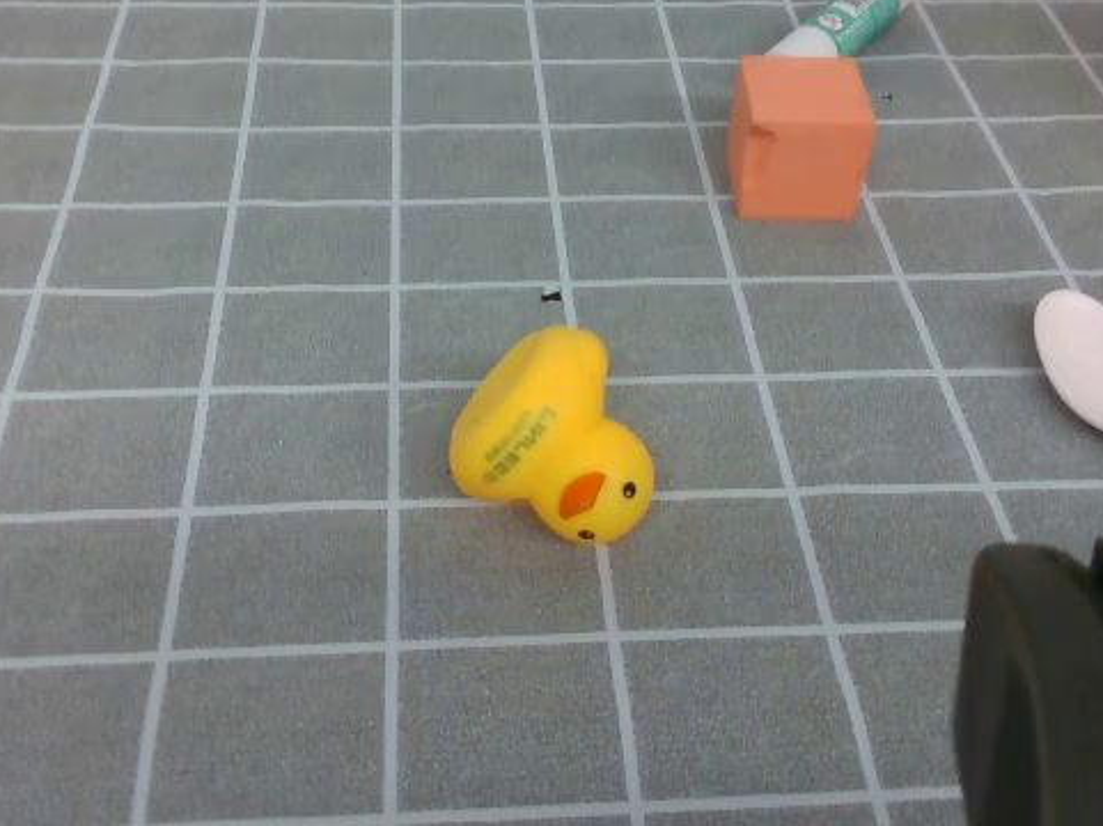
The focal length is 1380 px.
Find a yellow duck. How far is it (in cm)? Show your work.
Position in the image: (533, 437)
Opposite edges: (478, 390), (651, 469)
Apparent size = √((651 − 478)² + (469 − 390)²) = 190 px
True size ≈ 4.6 cm
Distance from the camera = focal length × true size ÷ apparent size = 1380 × 4.6 ÷ 190 = 33.4 cm
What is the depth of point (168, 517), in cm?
33.3
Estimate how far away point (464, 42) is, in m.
0.50
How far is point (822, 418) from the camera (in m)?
0.36
